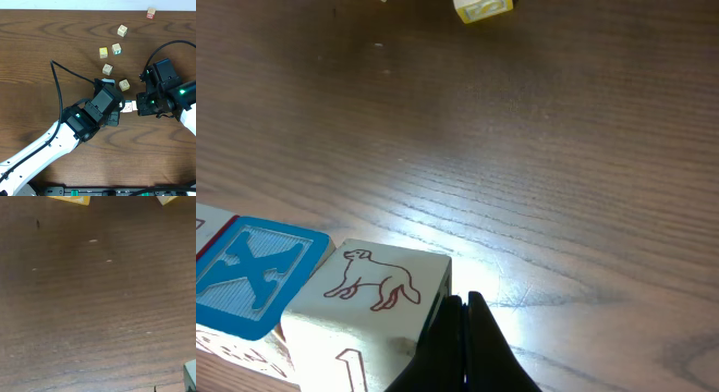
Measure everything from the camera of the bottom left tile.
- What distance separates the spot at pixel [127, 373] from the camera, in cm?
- 21.8 cm
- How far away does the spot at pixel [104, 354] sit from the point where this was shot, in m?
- 0.219 m
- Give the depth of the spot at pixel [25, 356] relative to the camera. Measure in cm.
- 21.7 cm
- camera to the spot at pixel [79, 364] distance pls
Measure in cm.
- 21.8 cm
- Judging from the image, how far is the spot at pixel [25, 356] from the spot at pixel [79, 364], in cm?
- 3.5 cm
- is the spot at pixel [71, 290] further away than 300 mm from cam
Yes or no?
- no
